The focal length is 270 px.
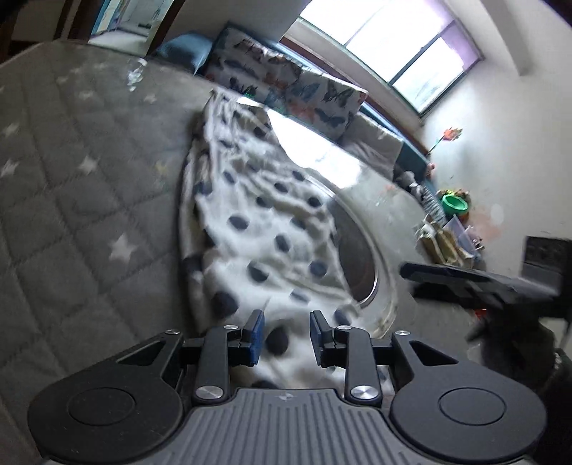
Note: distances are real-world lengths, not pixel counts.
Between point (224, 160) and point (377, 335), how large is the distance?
26.8 centimetres

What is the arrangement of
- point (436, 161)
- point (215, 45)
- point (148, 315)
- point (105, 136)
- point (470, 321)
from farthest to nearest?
point (436, 161)
point (215, 45)
point (470, 321)
point (105, 136)
point (148, 315)

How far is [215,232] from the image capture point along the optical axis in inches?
8.08

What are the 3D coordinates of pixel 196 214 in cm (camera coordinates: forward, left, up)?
(21.6, 7.6, 3.1)

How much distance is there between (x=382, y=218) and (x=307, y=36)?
2366 millimetres

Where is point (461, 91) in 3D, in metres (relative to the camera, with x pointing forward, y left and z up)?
(2.208, -2.081, 1.900)

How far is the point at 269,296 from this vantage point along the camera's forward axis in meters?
0.19

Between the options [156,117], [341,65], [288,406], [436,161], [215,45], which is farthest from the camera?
[436,161]

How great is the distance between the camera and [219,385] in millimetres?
63

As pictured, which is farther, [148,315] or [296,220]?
[296,220]

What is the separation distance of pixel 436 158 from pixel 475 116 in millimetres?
718

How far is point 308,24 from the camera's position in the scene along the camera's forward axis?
1811 mm

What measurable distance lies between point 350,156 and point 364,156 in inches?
54.85

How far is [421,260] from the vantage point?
535mm

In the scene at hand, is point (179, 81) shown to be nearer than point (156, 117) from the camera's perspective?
No

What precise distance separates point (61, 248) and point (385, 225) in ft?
1.71

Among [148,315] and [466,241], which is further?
[466,241]

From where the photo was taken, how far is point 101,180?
0.19 meters

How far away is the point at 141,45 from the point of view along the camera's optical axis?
151.5 cm

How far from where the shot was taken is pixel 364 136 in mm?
1924

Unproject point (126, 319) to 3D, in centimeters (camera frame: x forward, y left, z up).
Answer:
(14.6, 10.3, -4.5)

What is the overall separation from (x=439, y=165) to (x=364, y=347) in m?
3.02

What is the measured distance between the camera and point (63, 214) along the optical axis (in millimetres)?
149
